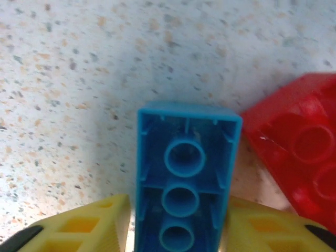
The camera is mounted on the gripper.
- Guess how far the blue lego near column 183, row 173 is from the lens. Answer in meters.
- 0.069 meters.
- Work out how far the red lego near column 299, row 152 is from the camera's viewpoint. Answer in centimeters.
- 6.4 centimeters.
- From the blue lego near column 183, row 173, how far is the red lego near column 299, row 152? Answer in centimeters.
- 3.8 centimeters.
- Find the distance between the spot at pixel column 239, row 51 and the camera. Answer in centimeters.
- 7.8 centimeters.
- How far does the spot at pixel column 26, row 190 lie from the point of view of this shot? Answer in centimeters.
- 10.1 centimeters.
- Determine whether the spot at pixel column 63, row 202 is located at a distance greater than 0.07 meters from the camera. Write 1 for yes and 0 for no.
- 1
